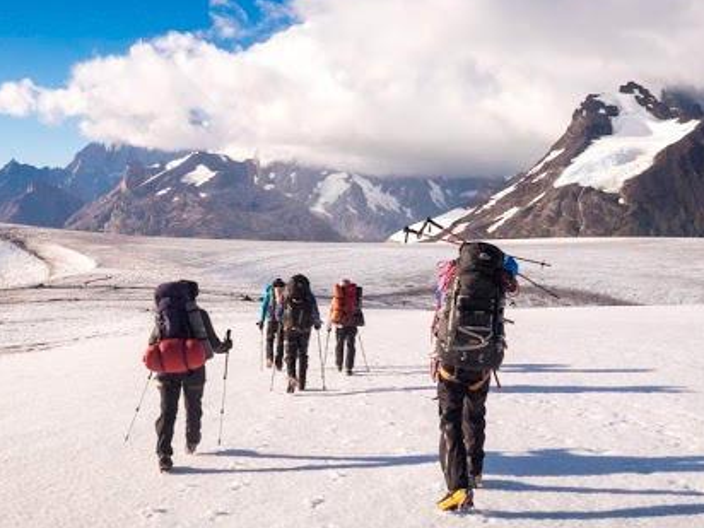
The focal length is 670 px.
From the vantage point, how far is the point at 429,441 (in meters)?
9.10

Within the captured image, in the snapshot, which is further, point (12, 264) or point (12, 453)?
point (12, 264)

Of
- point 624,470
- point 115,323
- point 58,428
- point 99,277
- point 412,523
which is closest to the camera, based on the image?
point 412,523

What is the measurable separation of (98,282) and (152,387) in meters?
38.6

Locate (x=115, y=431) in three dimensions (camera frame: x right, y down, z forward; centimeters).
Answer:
(-359, 257, 1000)

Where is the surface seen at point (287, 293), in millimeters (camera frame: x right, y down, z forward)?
(-1295, 630, 13476)

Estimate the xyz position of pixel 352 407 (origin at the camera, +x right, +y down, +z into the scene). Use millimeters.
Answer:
(19, 2534, 11483)

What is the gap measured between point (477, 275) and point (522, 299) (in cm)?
3706

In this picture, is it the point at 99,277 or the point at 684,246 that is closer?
the point at 99,277

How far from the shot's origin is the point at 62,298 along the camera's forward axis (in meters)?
40.3

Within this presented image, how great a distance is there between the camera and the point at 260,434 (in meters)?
9.69

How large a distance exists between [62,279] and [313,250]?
21648 millimetres

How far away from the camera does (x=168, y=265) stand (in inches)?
2214

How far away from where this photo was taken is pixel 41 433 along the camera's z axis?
9.92 m

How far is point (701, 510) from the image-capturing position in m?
6.30

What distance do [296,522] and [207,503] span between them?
1.13 metres

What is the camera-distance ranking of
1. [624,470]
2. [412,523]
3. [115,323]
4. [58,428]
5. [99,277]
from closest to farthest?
[412,523], [624,470], [58,428], [115,323], [99,277]

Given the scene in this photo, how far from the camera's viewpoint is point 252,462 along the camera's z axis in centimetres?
828

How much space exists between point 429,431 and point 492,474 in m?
2.16

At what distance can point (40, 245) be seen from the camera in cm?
7256

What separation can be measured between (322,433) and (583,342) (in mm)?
13706

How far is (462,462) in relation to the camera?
6.45m

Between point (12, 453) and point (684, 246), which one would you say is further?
point (684, 246)
